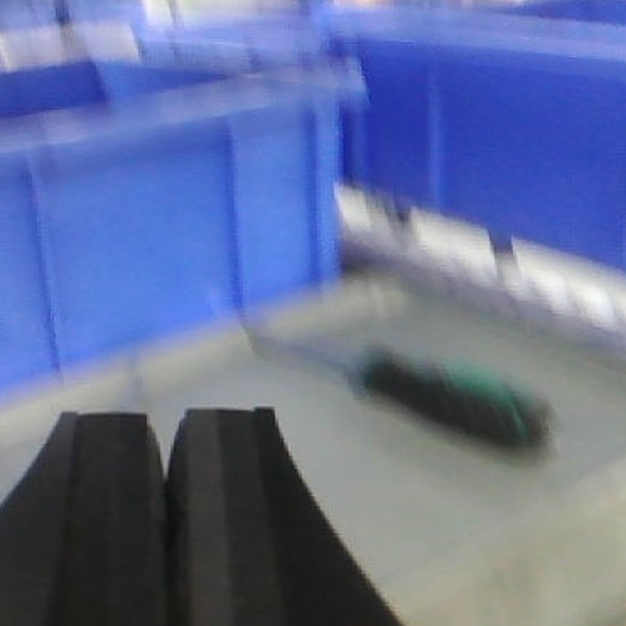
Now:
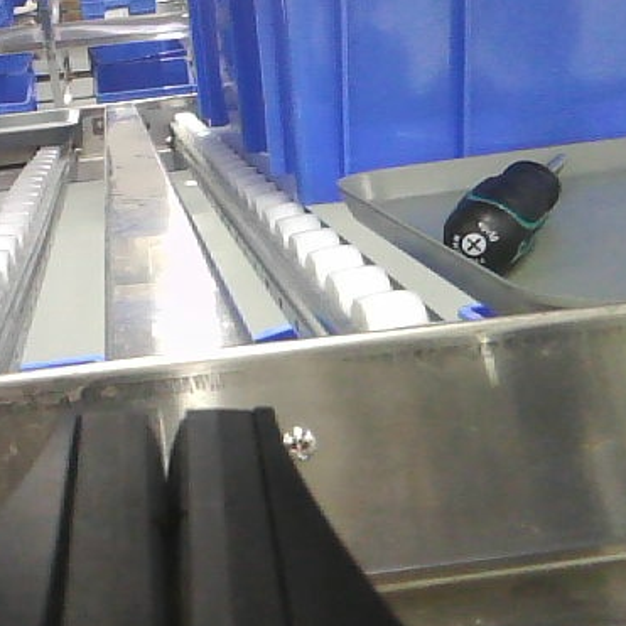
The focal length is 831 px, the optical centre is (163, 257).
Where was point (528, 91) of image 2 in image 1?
[107, 307]
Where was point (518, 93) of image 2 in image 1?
[99, 310]
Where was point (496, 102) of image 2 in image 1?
[82, 320]
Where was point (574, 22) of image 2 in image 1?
[134, 249]
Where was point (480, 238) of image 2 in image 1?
hidden
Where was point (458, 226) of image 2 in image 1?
hidden
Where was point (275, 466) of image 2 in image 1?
on the gripper
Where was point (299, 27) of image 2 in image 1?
out of view
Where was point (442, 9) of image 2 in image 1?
[24, 257]
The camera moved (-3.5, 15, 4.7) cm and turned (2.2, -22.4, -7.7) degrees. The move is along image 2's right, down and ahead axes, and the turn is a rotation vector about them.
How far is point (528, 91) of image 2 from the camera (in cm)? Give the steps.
Match in image 1: (107, 307)
Lens distortion: small
Corrected for the turn = (107, 307) rotated by (-2.2, 22.4, 7.7) degrees = (432, 357)
Shift in y = 357 - 91 = 266 px
Pixels from centre = 357 - 257 = 100 px
Depth = (focal length * move down - pixels from centre * move ahead) / shift = (831 * 15 - 100 * 4.7) / 266 = (12465 - 470) / 266 = 11995 / 266 = 45.1 cm
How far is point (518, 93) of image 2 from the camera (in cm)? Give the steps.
Match in image 1: (99, 310)
Lens distortion: small
Corrected for the turn = (99, 310) rotated by (-2.2, 22.4, 7.7) degrees = (423, 359)
Shift in y = 359 - 93 = 266 px
Pixels from centre = 359 - 257 = 102 px
Depth = (focal length * move down - pixels from centre * move ahead) / shift = (831 * 15 - 102 * 4.7) / 266 = (12465 - 479.4) / 266 = 11985.6 / 266 = 45.1 cm
